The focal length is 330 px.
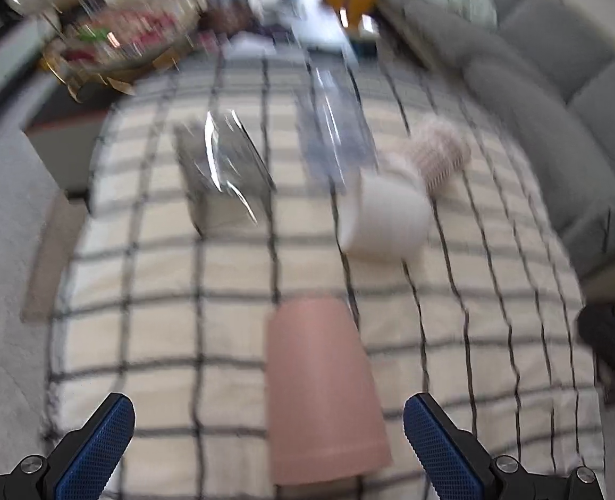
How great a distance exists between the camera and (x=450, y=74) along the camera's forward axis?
3.538 feet

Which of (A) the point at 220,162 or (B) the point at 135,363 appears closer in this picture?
(B) the point at 135,363

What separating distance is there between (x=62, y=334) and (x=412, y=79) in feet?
1.84

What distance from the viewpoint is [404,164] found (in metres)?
0.28

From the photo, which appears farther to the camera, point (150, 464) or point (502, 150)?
point (502, 150)

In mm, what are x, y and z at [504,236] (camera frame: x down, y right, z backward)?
(-24, 225, -326)

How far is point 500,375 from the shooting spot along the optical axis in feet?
0.80

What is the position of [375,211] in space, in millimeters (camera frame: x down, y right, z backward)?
(-28, 48, -229)

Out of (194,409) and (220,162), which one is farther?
(220,162)

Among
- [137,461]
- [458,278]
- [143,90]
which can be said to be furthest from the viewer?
[143,90]

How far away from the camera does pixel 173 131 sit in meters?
0.32

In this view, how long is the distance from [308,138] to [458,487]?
0.906ft

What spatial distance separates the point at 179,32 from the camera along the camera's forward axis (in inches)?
17.96

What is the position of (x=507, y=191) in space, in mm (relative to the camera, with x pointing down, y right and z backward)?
(-87, 263, -367)

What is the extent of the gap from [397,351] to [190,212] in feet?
0.68

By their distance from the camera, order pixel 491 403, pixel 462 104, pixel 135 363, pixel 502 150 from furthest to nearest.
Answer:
pixel 462 104 → pixel 502 150 → pixel 491 403 → pixel 135 363

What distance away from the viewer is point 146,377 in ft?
0.65

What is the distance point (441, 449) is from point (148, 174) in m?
0.32

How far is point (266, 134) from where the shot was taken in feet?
1.10

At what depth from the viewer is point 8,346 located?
0.56 metres

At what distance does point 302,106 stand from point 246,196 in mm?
107

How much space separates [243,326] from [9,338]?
832 millimetres

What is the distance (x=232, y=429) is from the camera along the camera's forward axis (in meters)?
0.19
